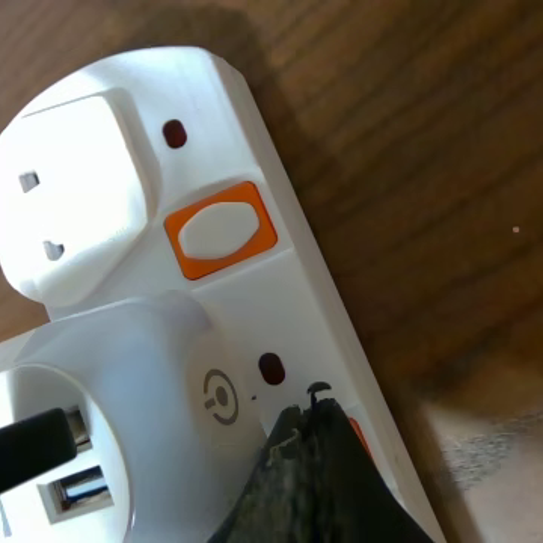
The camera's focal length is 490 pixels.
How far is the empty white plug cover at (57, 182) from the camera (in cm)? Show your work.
Physical span ~ 4.5 cm
Opposite edges: (32, 115), (96, 287)
Span in pixels = sqrt((96 - 32)**2 + (287 - 115)**2) = 184 px
Depth = focal length * physical span / span in pixels = 490 * 4.5 / 184 = 12.0 cm
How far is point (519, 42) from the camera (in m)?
0.103
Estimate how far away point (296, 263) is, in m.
0.105
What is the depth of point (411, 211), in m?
0.113
